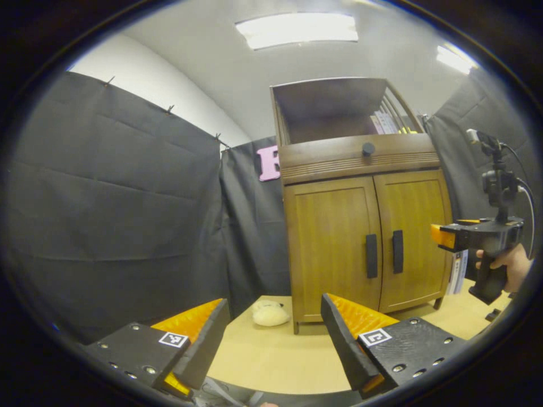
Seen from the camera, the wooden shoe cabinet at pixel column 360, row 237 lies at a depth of 0.450 meters.
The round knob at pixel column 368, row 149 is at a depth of 0.459 meters.
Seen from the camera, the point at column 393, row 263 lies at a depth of 0.390 meters.
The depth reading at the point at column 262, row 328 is 0.531 meters.
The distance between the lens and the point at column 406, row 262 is 0.372 meters.
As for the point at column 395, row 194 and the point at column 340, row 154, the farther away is the point at column 340, row 154.
